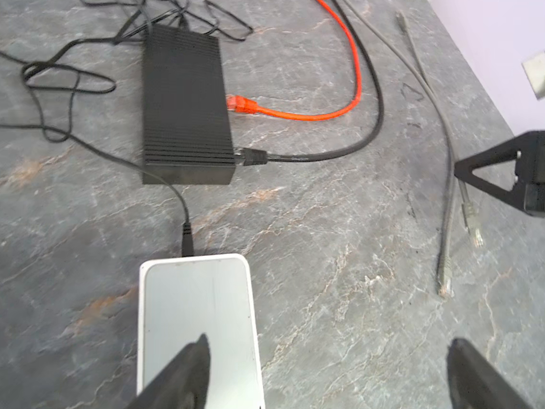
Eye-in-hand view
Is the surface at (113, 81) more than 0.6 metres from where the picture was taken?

Nope.

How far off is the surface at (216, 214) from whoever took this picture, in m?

0.277 metres.

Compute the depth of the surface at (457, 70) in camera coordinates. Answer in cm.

55.0 centimetres.

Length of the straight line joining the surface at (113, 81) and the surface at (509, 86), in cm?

68.7 centimetres.

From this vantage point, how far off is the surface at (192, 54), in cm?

30.1 centimetres.

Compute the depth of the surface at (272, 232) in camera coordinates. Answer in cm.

28.7 centimetres.

